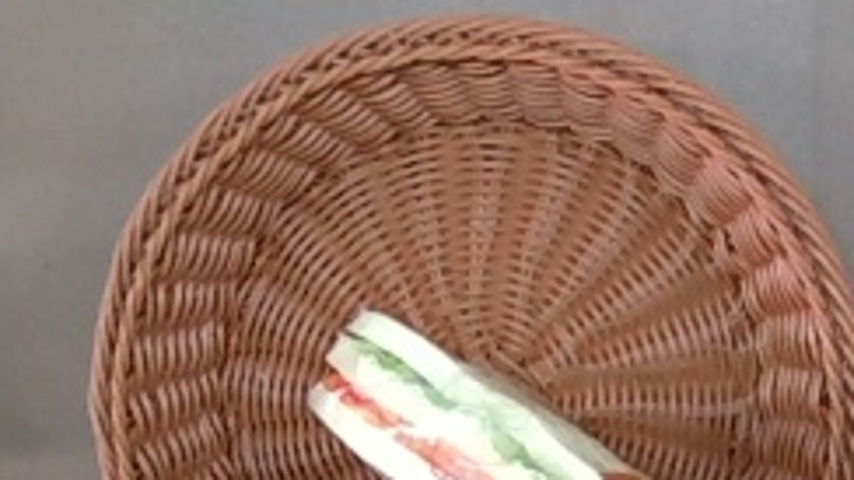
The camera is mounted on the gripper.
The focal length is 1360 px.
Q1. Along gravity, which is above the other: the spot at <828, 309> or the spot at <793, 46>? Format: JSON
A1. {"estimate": "spot at <828, 309>"}

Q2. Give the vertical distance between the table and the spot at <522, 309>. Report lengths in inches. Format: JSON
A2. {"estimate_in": 0.6}

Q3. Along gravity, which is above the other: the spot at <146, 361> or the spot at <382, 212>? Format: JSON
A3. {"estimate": "spot at <146, 361>"}

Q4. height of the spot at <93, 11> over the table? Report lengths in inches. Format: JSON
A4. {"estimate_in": 0.0}

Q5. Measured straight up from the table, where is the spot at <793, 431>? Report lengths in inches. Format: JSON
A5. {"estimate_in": 1.4}

